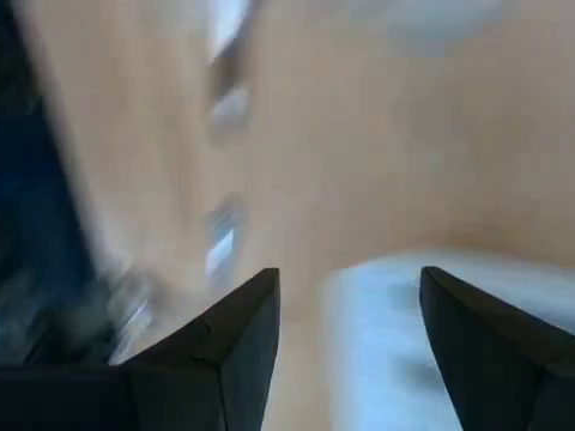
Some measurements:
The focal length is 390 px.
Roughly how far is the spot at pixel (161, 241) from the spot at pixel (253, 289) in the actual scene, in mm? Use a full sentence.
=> The actual distance between the spot at pixel (161, 241) and the spot at pixel (253, 289) is close to 299 mm.
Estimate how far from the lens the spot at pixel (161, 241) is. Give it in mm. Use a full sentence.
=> The camera is separated from the spot at pixel (161, 241) by 370 mm.
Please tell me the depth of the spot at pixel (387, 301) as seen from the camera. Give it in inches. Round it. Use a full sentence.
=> In this image, the depth of the spot at pixel (387, 301) is roughly 8 in.
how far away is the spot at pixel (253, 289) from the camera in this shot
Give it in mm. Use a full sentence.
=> Looking through the camera, the spot at pixel (253, 289) is about 91 mm away.
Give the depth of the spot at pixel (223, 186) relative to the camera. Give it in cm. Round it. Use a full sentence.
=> From where the picture was taken, the spot at pixel (223, 186) is about 29 cm away.
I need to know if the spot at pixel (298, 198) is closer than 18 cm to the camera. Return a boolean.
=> False
